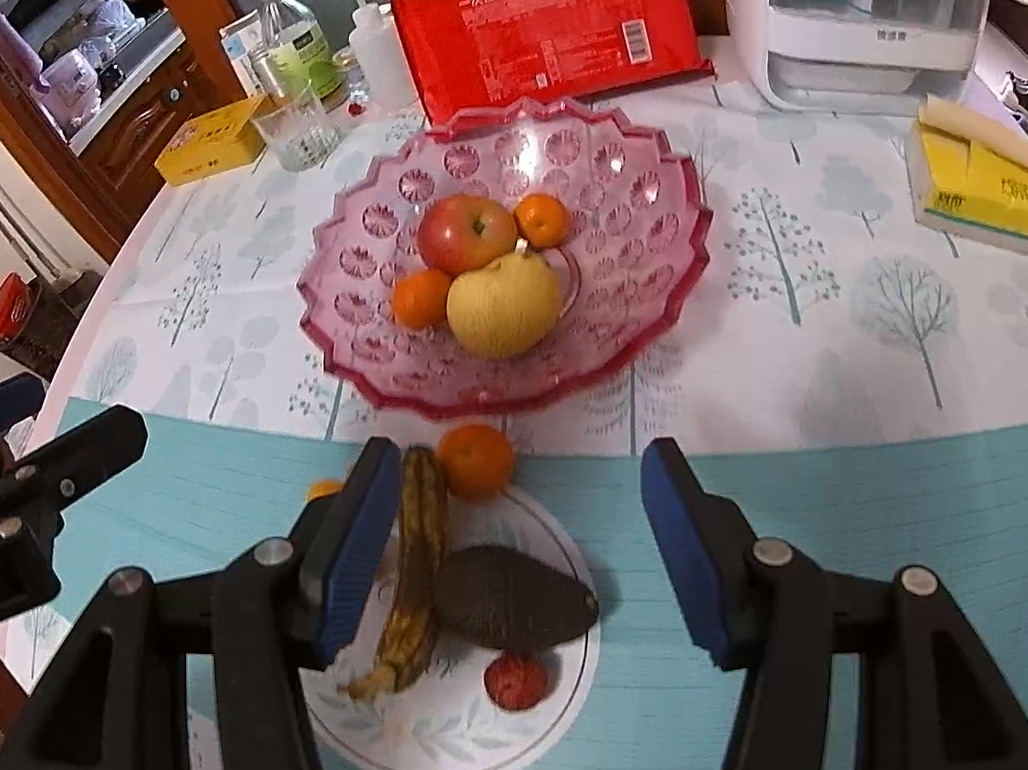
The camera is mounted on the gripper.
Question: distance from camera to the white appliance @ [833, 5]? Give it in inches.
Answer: 13.3 inches from the camera.

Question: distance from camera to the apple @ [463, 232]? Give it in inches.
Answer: 14.0 inches from the camera.

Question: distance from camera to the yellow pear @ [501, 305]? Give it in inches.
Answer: 12.1 inches from the camera.

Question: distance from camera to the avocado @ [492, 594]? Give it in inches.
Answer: 8.8 inches from the camera.

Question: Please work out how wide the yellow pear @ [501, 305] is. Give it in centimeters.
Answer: That'd be about 7.1 centimeters.

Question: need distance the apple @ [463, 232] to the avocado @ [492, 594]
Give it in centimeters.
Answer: Around 23.1 centimeters, point to point.

